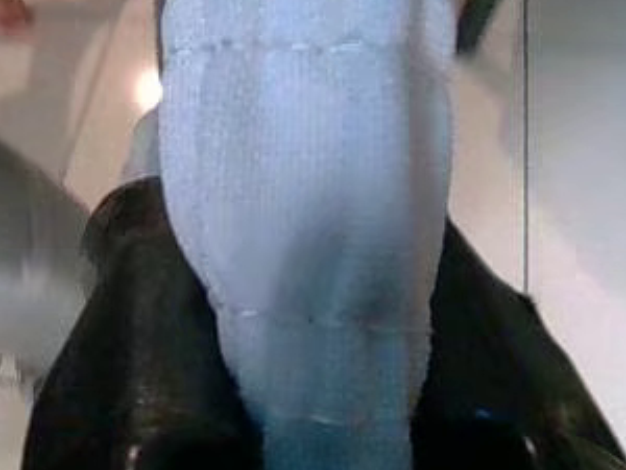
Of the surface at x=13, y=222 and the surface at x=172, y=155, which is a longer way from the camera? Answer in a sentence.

The surface at x=13, y=222 is further away.

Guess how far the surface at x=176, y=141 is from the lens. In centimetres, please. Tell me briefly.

Roughly 6.5 centimetres.

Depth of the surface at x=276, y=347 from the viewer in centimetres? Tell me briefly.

6.0 centimetres or so.

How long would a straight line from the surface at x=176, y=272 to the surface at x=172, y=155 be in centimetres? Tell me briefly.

Approximately 0.9 centimetres.

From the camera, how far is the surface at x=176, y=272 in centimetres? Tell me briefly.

Maybe 6.6 centimetres.

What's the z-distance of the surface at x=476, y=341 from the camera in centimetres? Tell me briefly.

Depth: 6.6 centimetres.

